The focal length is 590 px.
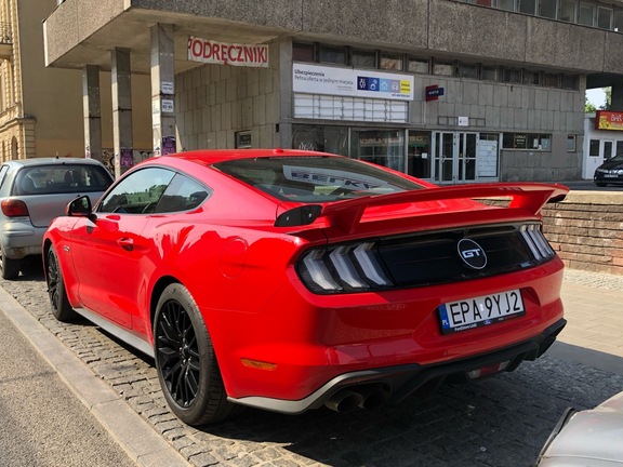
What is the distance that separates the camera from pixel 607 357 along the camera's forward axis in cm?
449

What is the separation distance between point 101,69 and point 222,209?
25.0 meters

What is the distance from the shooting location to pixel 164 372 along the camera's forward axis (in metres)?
3.50

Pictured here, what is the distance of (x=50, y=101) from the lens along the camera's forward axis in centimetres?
3205

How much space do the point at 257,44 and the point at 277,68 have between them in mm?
1108

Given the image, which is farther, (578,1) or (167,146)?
(578,1)

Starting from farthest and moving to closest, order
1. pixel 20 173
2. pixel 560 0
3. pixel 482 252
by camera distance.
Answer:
pixel 560 0
pixel 20 173
pixel 482 252

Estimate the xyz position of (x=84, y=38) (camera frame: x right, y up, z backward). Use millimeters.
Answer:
(-7551, 6506, -19523)

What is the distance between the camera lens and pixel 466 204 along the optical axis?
3.25 meters

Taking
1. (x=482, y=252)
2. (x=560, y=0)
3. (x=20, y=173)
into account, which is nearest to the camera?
(x=482, y=252)

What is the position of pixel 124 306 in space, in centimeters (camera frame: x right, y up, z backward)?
(-127, -50, -399)

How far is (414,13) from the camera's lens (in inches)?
853

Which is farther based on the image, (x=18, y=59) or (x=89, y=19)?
(x=18, y=59)

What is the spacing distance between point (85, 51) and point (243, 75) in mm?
5897

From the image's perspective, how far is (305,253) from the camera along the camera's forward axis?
2.60 meters

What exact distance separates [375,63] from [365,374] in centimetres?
2112

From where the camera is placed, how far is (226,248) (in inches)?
115

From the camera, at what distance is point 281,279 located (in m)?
2.60

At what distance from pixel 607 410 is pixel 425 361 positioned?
0.84 meters

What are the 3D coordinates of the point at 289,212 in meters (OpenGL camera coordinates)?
(-0.10, 0.09, -2.56)

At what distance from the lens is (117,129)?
20.7m

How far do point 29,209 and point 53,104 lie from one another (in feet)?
89.5

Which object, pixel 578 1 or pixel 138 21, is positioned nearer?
pixel 138 21
